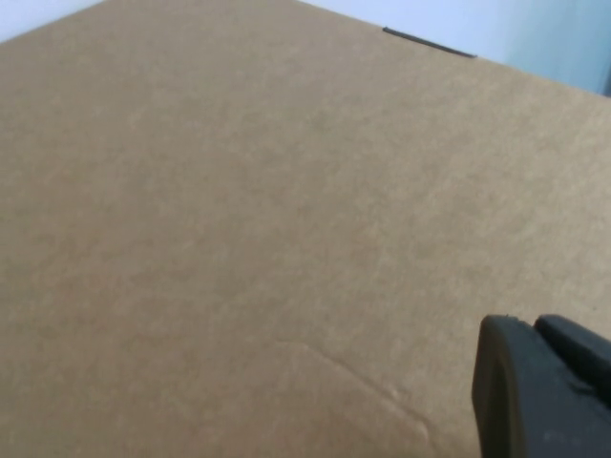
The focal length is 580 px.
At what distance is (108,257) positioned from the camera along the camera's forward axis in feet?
0.615

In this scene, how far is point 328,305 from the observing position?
0.171 metres

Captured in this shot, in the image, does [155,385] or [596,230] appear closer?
[155,385]

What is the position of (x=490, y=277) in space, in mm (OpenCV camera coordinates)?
(58, 12, 178)

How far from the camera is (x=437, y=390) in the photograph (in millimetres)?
150

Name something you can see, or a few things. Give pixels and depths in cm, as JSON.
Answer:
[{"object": "plain cardboard panel", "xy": [240, 211], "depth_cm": 20.3}]

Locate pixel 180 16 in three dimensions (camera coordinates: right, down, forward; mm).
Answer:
(-65, -120, 318)

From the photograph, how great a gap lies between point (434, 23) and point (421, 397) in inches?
22.08

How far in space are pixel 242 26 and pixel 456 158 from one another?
14.9 centimetres

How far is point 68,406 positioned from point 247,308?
0.054m

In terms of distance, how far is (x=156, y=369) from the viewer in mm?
157

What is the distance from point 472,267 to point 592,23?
3.396ft

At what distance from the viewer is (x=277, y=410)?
147mm

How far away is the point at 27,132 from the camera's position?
241mm

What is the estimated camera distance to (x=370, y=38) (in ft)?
0.958

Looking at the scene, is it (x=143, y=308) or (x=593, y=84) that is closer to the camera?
(x=143, y=308)

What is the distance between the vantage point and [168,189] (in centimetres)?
21.2

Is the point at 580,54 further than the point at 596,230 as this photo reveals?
Yes
